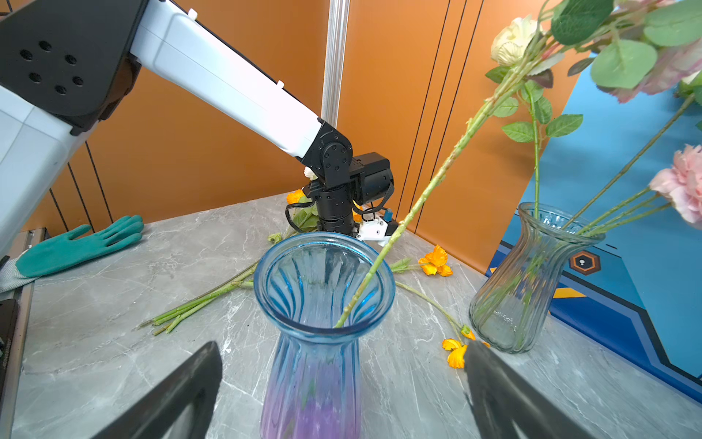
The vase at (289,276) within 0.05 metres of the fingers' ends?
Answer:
No.
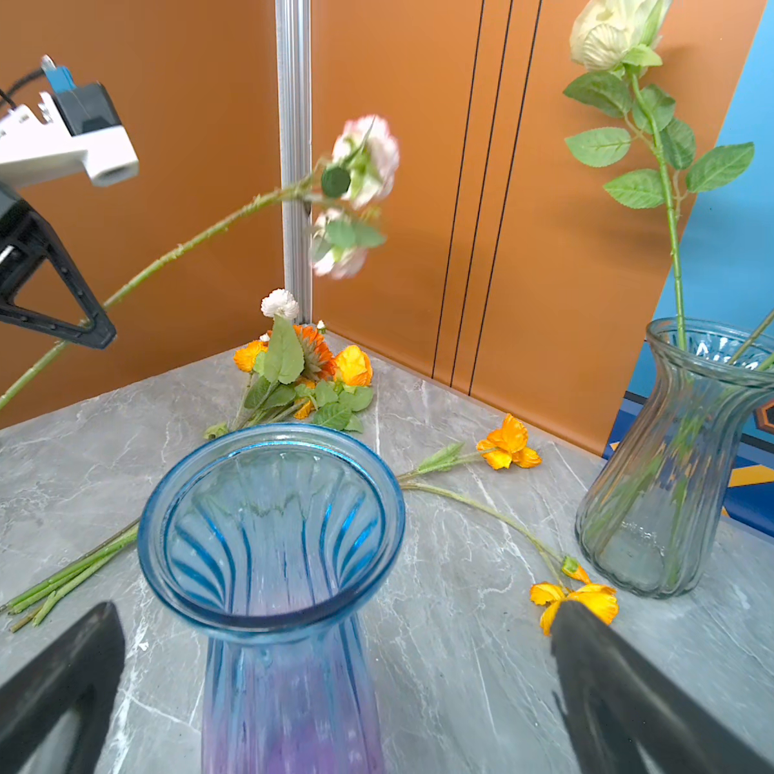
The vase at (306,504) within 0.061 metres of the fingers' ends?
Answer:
No.
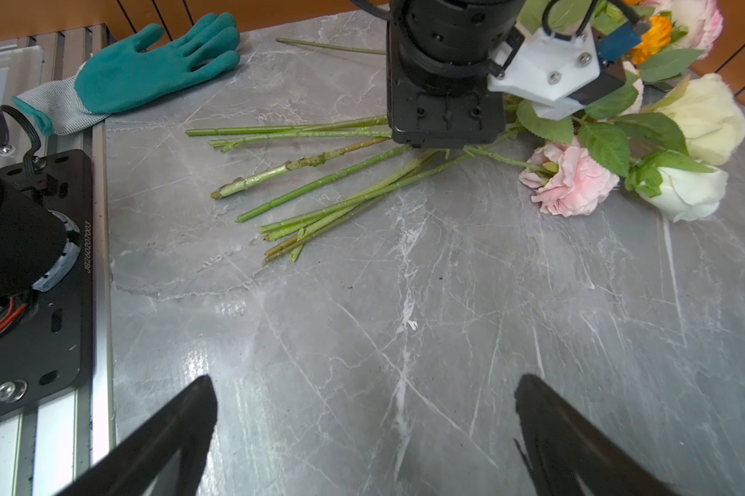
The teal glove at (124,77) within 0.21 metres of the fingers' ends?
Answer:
No.
